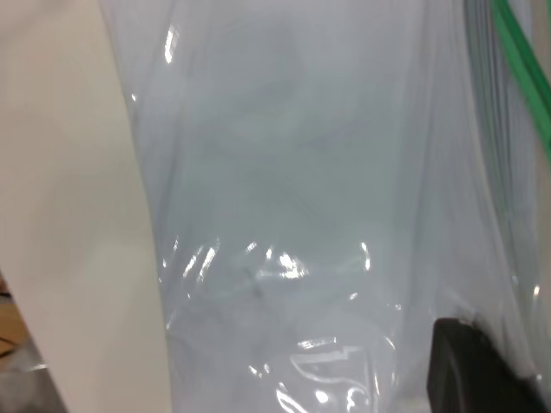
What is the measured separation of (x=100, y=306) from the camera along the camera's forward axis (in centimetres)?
30.3

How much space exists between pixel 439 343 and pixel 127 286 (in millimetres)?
214

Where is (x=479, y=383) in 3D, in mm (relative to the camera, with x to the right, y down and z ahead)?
(36, 31, 93)

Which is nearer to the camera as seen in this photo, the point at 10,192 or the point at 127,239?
the point at 127,239

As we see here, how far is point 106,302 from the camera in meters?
0.300

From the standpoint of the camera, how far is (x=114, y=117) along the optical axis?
0.296 metres

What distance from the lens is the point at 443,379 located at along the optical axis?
0.107m

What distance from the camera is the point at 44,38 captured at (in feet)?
1.063

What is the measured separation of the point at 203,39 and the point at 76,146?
0.353 ft

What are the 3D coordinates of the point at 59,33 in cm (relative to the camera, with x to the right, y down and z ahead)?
(-12.9, -10.3, 31.7)

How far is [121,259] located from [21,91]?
0.441 feet

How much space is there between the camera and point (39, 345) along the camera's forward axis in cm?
32.9

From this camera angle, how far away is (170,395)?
0.277m

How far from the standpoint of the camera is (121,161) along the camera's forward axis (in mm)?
294

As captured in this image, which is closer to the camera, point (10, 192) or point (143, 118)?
point (143, 118)

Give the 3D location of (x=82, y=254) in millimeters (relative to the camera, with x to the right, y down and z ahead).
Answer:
(-113, 28, 310)

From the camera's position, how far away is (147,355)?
11.24 inches

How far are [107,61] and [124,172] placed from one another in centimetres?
6.3

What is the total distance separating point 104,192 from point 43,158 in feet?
0.186
